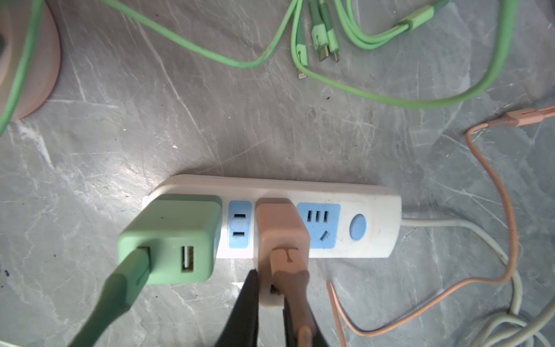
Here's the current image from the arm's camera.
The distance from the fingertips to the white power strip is 10.0cm.
